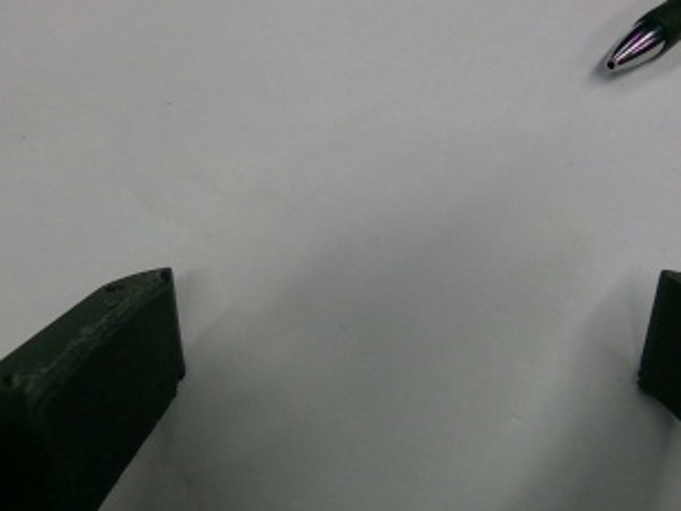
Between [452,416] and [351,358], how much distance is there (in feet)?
0.076

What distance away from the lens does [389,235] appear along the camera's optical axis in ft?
0.369

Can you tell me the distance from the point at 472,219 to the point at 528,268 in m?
0.017

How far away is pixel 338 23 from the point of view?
145mm

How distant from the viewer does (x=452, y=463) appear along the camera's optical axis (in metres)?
0.091

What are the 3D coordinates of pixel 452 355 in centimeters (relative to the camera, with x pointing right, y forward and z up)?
(2.3, 9.9, -2.1)

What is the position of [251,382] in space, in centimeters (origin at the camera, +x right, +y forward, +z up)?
(-1.8, 10.0, -2.6)

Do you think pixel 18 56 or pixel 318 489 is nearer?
pixel 318 489

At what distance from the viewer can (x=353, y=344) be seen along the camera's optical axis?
10.2cm

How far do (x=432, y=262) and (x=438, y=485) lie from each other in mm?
46

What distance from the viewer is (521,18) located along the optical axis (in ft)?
0.467

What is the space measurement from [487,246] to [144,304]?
0.073 meters

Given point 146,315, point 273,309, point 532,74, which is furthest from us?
point 532,74

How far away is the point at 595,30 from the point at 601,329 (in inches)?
3.69

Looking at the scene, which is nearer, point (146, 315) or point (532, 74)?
point (146, 315)

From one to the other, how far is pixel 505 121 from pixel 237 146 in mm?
70

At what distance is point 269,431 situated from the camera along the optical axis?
95mm

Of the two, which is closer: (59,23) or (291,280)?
(291,280)

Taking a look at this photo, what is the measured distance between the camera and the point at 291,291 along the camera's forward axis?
10.8cm

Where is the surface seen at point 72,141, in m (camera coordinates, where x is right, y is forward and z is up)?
(-0.069, 0.129, 0.030)

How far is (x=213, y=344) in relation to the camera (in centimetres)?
10.3

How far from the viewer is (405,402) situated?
0.315 feet

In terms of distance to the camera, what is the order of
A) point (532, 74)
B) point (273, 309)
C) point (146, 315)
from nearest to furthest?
1. point (146, 315)
2. point (273, 309)
3. point (532, 74)
